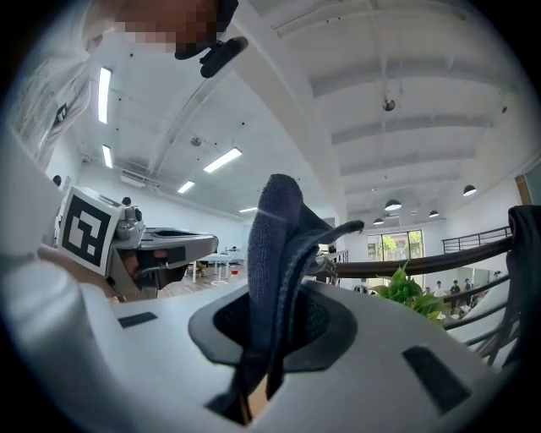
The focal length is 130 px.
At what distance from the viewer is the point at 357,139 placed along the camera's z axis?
101.22 inches

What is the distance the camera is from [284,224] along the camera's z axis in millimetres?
81

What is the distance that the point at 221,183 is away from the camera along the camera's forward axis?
474.8 cm

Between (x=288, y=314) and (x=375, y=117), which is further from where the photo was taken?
(x=375, y=117)

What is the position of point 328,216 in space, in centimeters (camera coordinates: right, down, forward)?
(236.8, 9.0, 523.7)

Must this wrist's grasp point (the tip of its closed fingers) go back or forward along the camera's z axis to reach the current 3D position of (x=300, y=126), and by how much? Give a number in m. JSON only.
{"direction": "forward", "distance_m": 0.949}

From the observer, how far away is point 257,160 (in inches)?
142.51

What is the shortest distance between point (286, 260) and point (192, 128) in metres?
3.581

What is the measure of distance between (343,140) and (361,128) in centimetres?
52.8

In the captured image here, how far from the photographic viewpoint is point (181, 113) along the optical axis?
1847mm

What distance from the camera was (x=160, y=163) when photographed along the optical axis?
3.099 m

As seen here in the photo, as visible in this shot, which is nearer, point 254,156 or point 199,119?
point 199,119

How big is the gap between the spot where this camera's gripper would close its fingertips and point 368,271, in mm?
659

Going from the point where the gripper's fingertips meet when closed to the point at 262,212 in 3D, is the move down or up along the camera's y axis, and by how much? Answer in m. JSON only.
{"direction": "up", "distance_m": 0.054}

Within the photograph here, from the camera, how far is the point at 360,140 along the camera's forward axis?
101.75 inches

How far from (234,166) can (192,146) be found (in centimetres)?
137.5

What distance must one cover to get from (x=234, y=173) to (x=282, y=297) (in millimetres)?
4588

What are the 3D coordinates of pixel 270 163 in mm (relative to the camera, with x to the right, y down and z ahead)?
(-90, -1575, 3787)

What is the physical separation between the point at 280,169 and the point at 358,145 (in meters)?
2.408

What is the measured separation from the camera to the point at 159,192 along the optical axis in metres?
4.020

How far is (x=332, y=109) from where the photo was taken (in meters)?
2.013

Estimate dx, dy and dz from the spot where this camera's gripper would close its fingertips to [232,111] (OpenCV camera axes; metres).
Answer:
(-0.812, -2.170, 2.034)

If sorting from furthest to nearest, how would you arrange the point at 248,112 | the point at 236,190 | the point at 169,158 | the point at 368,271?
the point at 236,190 > the point at 169,158 > the point at 248,112 > the point at 368,271

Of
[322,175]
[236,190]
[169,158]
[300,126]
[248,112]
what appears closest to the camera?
[300,126]

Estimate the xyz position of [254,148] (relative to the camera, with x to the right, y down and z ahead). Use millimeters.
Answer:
(-485, -1777, 3193)

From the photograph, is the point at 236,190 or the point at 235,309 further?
the point at 236,190
